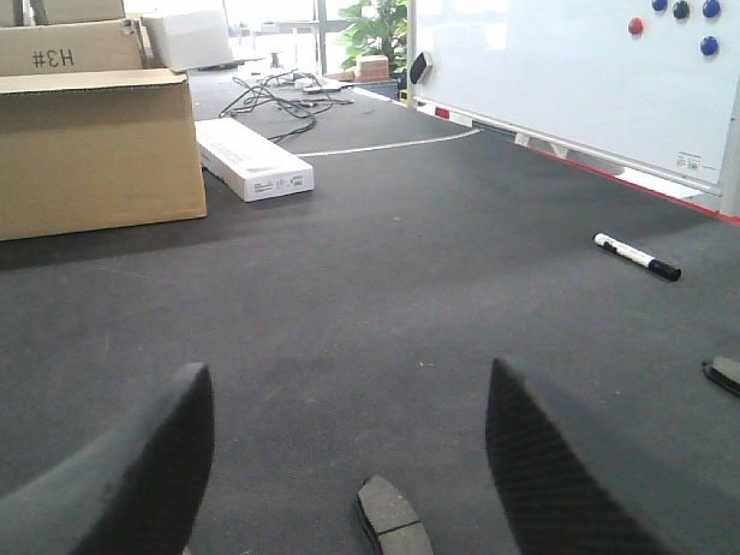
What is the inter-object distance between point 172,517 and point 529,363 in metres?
0.548

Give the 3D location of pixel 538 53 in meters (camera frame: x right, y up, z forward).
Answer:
(0.379, 0.505, 1.338)

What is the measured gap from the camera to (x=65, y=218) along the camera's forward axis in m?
0.932

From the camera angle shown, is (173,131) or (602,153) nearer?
(173,131)

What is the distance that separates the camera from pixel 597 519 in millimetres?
78

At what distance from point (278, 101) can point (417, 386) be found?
1.671 meters

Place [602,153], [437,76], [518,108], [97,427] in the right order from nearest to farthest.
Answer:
1. [97,427]
2. [602,153]
3. [518,108]
4. [437,76]

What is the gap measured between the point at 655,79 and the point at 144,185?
2.956 ft

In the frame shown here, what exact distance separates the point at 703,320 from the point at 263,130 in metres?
1.264

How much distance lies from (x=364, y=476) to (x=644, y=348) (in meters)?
0.334

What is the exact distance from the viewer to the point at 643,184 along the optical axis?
1136mm

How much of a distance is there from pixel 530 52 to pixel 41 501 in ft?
4.794

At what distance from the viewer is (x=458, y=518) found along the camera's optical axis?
43.9cm

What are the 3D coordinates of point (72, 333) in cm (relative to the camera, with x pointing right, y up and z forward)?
(-33.9, -6.4, 67.6)

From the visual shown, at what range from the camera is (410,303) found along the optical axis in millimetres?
723

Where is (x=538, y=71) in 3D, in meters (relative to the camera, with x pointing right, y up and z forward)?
(0.382, 0.468, 1.351)

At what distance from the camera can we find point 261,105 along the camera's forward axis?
78.72 inches

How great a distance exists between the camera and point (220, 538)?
424 mm

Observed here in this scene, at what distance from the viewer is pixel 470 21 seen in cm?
156.7

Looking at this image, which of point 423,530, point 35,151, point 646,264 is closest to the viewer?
point 423,530

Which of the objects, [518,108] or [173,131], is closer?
[173,131]

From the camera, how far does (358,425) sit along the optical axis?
0.526 m

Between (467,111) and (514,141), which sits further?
(467,111)
